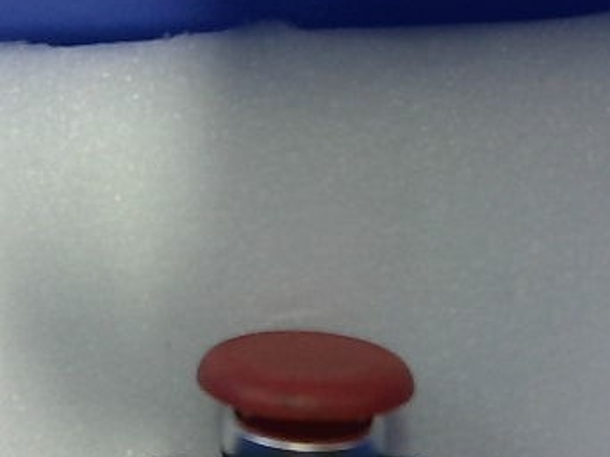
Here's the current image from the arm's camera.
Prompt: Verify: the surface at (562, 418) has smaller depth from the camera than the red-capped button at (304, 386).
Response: No.

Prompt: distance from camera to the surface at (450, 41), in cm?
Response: About 17.1 centimeters.

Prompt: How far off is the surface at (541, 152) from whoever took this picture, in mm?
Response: About 175 millimeters.

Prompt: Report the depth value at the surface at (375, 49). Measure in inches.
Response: About 6.7 inches.

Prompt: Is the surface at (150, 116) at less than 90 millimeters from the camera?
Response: No.

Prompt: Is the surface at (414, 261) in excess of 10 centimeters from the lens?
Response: Yes.

